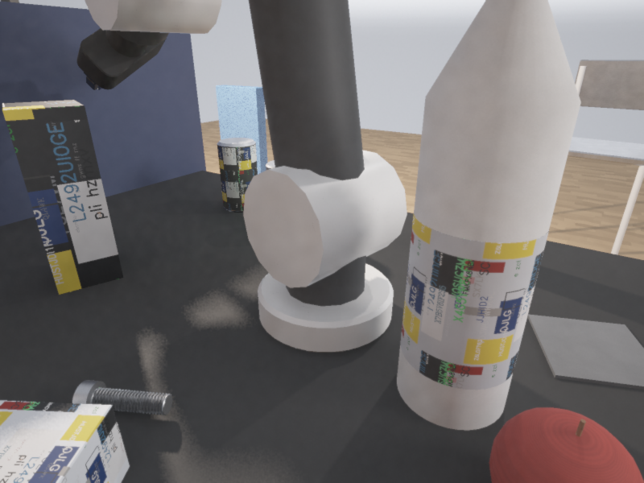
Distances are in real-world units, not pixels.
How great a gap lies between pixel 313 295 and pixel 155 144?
0.65 meters

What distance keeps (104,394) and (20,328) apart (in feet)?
0.60

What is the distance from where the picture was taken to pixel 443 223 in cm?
25.4

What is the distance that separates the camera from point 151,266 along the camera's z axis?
1.793 ft

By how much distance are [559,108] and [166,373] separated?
1.161ft

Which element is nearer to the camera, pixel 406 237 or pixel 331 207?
pixel 331 207

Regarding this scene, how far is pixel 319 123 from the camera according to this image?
338 mm

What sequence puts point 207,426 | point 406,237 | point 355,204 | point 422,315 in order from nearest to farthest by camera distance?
1. point 422,315
2. point 207,426
3. point 355,204
4. point 406,237

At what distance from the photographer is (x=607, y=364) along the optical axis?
0.37 metres

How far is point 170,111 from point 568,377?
2.828 feet

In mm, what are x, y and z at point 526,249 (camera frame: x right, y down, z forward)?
(124, 5, 249)

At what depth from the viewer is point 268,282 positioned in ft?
1.44

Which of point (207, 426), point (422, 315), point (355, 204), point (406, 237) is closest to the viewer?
point (422, 315)

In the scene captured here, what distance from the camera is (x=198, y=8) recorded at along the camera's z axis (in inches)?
18.52

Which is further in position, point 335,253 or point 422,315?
point 335,253

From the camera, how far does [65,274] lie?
18.75 inches

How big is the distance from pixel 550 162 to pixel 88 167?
448 millimetres

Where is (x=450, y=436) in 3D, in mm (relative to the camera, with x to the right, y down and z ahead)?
(95, 144, 303)

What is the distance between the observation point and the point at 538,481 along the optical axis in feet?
0.69

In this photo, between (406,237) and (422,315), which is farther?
(406,237)

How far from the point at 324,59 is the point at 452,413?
0.29 m

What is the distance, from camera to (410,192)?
9.324ft

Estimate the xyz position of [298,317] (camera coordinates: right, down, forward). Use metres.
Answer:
(-0.022, 0.071, 0.380)
